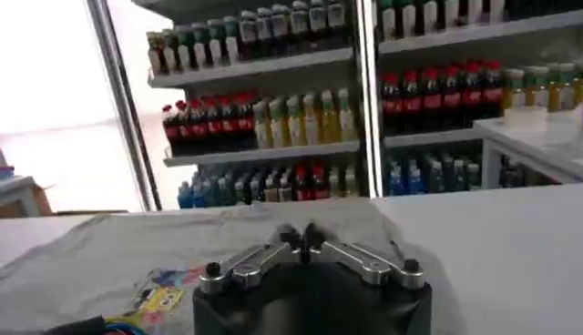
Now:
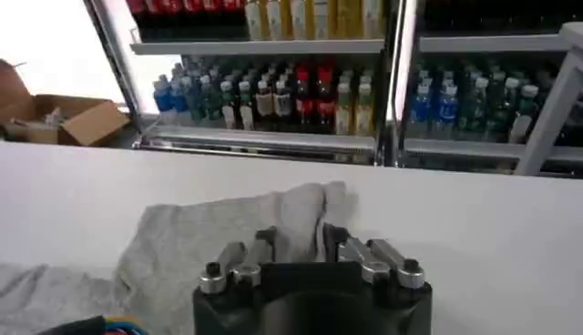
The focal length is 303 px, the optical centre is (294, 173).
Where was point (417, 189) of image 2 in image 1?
[382, 203]
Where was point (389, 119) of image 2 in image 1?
[373, 197]
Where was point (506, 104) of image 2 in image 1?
[460, 179]
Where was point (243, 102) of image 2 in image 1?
[253, 197]
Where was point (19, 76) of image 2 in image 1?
[46, 197]
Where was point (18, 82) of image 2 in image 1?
[45, 202]
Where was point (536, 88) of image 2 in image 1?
[477, 165]
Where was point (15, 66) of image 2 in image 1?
[46, 189]
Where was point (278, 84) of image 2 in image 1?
[281, 180]
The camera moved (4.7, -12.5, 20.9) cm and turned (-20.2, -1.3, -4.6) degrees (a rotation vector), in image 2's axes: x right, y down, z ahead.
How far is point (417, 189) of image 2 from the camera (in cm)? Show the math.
Match in image 1: (382, 203)
Lens distortion: small
Corrected for the turn = (382, 203) rotated by (20.2, 1.3, 4.6) degrees = (393, 102)
Parallax in y = 102 − 189 = -87 px
Pixels from centre = 102 − 173 = -71 px
Depth = (focal length × move down − pixels from centre × move ahead) ÷ parallax = (303 × (-12.5) − (-71) × 20.9) ÷ (-87) = (-3787.5 − (-1483.9)) ÷ (-87) = -2303.6 ÷ (-87) = 26.5 cm
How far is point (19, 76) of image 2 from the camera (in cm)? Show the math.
Match in image 1: (46, 197)
Lens distortion: small
Corrected for the turn = (46, 197) rotated by (20.2, 1.3, 4.6) degrees = (49, 68)
Parallax in x = 49 − 19 = 30 px
Pixels from centre = 49 − 294 = -245 px
Depth = (focal length × move right − pixels from centre × move ahead) ÷ parallax = (303 × 4.7 − (-245) × 20.9) ÷ 30 = (1424.1 − (-5120.5)) ÷ 30 = 6544.6 ÷ 30 = 218.2 cm
